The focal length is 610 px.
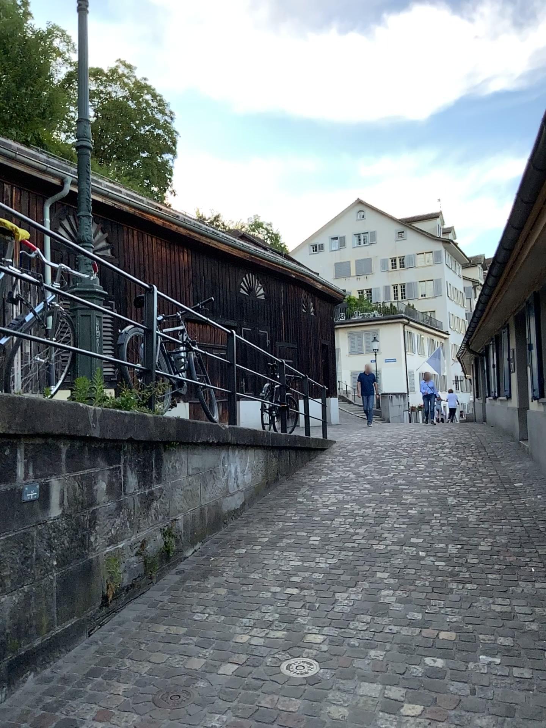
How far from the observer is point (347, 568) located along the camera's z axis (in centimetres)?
414

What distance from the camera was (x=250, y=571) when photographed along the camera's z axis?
4164 millimetres

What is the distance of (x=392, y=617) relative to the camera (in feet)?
11.0

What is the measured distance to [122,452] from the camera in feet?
12.3

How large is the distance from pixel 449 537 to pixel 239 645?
7.41 ft

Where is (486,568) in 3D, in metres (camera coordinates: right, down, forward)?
(1.43, 1.42, 4.03)

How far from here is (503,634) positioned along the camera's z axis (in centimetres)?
312

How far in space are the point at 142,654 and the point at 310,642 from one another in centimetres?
85

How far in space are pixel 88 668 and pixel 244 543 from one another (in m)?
2.04

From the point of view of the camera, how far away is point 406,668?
282 cm

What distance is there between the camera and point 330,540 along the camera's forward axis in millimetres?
4805

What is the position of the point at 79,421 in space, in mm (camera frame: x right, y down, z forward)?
(-1001, 337, 3158)

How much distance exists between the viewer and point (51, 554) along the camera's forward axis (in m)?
3.04

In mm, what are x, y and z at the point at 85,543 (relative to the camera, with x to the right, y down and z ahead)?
(-1029, 1032, 3344)

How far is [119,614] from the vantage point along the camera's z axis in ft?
11.5
